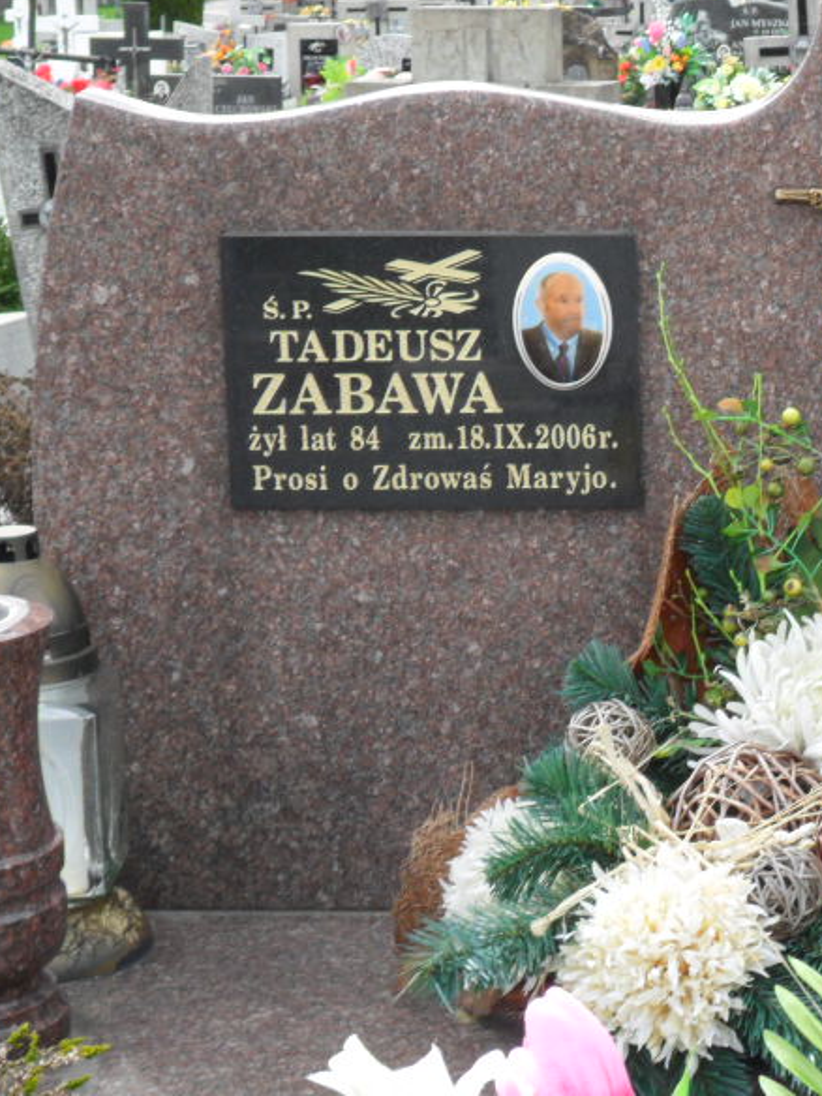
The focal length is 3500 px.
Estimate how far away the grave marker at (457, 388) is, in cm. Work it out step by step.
Edge pixels: (223, 372), (643, 372)
Physical size across the line of sight ≈ 33.0 cm
Apparent size = 643 − 223 = 420 px
Depth = focal length × physical size / apparent size = 3500 × 33.0 / 420 = 275.0 cm
